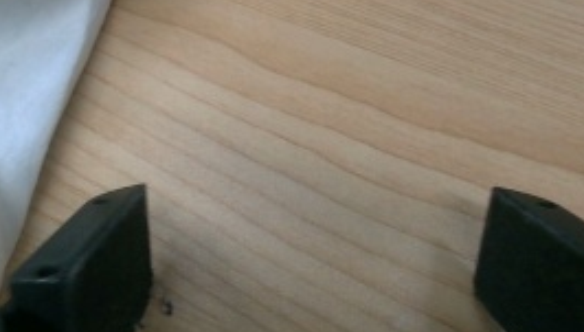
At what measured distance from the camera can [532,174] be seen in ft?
0.40

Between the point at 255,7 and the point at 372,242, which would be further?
the point at 255,7

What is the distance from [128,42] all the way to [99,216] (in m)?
0.08

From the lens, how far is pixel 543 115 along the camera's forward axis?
13.3 cm

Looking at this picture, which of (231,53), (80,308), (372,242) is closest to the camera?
(80,308)

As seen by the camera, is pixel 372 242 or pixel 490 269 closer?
pixel 490 269

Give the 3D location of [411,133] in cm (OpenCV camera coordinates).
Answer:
(3.1, -0.9, 12.9)

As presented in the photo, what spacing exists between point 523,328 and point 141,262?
0.07 m

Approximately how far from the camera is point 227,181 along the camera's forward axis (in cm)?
11.9

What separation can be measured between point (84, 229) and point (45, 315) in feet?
0.05

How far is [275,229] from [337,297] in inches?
0.84

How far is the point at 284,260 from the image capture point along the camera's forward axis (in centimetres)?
10.8

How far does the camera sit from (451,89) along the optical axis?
0.450 ft

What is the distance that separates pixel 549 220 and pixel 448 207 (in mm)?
39

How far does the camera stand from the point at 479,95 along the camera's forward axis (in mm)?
136

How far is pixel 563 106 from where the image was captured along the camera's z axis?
13.5 cm

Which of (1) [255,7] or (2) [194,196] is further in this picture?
(1) [255,7]

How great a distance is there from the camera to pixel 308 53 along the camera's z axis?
0.14 m

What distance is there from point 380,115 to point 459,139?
21mm

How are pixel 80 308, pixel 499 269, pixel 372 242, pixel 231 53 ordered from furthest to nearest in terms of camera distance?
1. pixel 231 53
2. pixel 372 242
3. pixel 499 269
4. pixel 80 308

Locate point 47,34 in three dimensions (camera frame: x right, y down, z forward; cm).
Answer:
(-6.7, -3.6, 12.9)

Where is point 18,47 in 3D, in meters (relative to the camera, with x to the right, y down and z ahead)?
(-0.072, -0.031, 0.124)

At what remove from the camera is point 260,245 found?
11.0 cm
